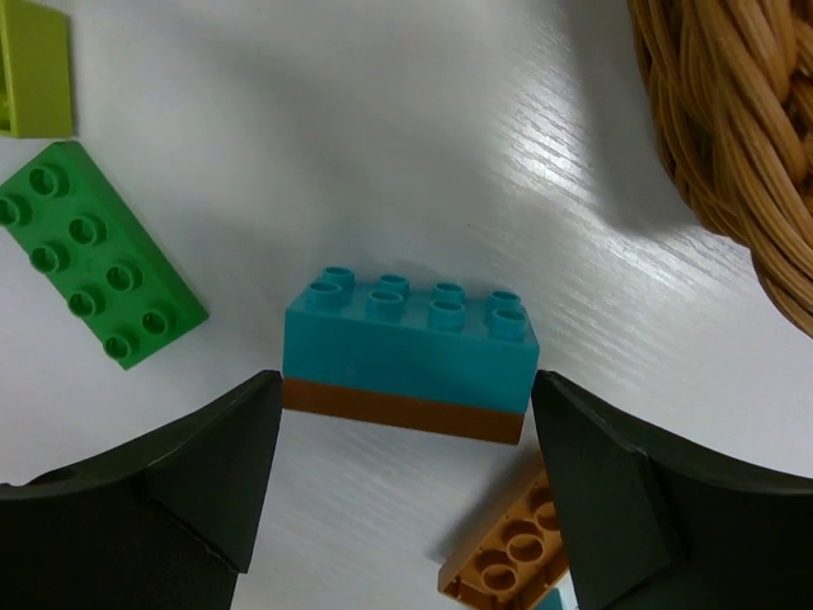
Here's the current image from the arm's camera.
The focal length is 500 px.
Suppose the cyan-blue brick at (388, 337) gets packed so it sits right over the lime-yellow lego at (34, 85). In the photo, does the cyan-blue brick at (388, 337) move right or left?
Left.
If I add a logo on one half, which half makes it overlap the lime-yellow lego at (34, 85), right or left?
Left.
